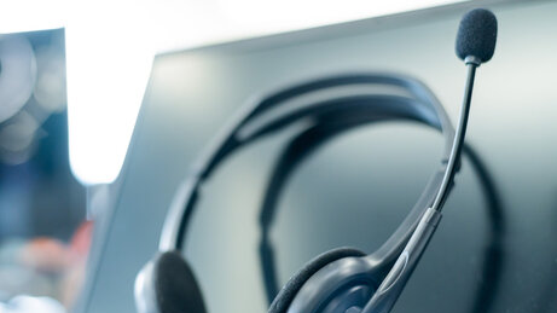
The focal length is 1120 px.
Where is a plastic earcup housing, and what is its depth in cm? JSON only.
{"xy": [326, 311], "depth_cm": 50.2}
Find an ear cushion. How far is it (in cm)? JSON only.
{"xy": [173, 307], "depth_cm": 55.6}
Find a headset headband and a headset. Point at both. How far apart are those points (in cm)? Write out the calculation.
Headset headband: pixel (321, 125), depth: about 65.1 cm
Headset: pixel (334, 273), depth: about 50.0 cm
Offset across the image: about 7.9 cm
Depth offset = 65.1 - 50.0 = 15.1 cm
Distance = sqrt(offset across the image^2 + depth offset^2) = sqrt(7.9^2 + 15.1^2) = 17.0 cm
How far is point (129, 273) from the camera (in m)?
0.679
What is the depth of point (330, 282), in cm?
49.8
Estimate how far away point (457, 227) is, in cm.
57.2
